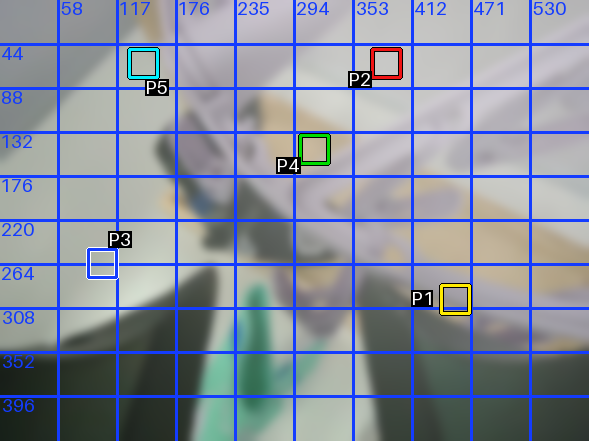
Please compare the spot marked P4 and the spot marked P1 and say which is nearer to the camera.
spot marked P1
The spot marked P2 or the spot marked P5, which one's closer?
spot marked P2
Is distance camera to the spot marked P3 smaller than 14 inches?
No.
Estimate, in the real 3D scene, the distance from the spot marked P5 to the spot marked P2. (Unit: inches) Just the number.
17
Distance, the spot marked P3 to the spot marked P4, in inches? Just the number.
14
